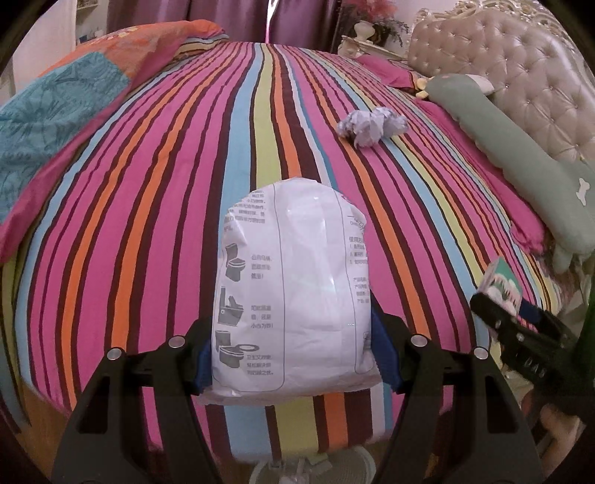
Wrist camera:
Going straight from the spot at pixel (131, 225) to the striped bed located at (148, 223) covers 2.0 cm.
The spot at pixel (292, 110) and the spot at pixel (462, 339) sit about 44.2 cm from each other.
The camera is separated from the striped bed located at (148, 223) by 19.4 cm.
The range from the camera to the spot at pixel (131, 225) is 18.8 cm.
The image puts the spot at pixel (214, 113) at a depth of 32.7 cm.
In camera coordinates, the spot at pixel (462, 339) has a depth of 18.8 cm.
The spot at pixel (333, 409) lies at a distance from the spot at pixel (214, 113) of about 43.1 cm.
